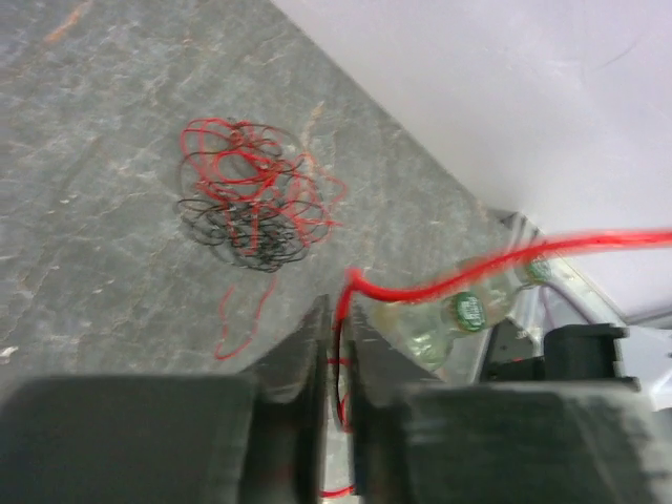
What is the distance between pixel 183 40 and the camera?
17.50 inches

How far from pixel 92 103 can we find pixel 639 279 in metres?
0.78

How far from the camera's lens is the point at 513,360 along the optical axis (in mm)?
504

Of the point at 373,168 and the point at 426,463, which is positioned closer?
the point at 426,463

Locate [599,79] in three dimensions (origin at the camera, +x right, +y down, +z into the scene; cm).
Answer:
(31.0, -21.0, 49.3)

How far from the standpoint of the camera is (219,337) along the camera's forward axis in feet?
1.11

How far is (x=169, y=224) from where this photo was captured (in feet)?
1.16

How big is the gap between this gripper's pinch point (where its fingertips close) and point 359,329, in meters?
0.04

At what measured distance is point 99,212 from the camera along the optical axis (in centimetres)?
32.8

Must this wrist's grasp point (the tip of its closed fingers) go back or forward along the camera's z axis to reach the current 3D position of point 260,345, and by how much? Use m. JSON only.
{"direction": "forward", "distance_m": 0.204}

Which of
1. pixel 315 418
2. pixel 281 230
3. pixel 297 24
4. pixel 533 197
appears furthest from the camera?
pixel 533 197

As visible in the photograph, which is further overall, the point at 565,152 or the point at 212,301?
the point at 565,152

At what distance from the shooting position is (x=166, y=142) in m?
0.39

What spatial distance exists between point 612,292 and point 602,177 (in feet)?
0.76

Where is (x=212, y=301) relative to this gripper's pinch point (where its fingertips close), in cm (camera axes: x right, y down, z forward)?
(-10.7, 2.2, 19.8)

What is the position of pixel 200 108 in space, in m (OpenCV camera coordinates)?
(-0.146, -0.148, 0.420)

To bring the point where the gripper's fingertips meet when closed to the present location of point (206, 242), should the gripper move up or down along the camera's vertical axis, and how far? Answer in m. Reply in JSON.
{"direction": "up", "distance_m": 0.029}

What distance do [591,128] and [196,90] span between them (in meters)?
0.49

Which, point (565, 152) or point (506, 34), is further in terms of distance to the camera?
point (565, 152)

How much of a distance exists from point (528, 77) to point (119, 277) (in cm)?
52.2

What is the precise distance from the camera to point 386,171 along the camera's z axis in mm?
534

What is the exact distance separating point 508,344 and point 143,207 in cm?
43.8

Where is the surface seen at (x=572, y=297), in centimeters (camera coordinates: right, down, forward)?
(36.7, 7.1, 65.2)

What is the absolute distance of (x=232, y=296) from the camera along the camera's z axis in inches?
14.10

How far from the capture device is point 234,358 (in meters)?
0.34

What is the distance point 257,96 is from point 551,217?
47.7 centimetres

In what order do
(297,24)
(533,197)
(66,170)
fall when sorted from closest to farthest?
(66,170) < (297,24) < (533,197)
